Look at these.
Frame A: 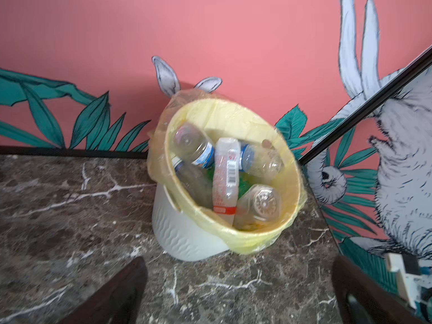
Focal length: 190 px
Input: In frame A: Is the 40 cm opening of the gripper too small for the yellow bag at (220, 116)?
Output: No
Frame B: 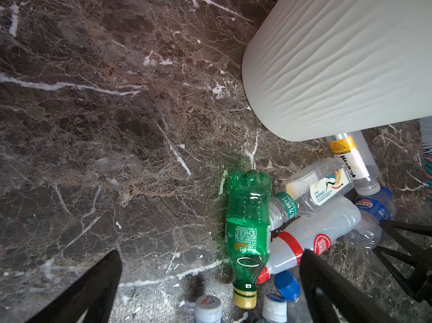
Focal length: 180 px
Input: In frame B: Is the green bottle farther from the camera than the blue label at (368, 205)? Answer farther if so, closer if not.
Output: Closer
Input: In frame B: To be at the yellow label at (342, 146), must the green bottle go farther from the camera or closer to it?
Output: Farther
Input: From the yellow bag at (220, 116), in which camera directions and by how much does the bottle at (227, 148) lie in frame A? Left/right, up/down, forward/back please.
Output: 1.9 cm right, then 6.7 cm down, then 3.5 cm back
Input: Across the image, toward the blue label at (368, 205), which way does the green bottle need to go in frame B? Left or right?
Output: Right
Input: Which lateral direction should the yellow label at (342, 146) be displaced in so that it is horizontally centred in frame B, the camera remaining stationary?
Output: Left
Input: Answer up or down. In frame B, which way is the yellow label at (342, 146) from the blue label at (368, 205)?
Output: Up
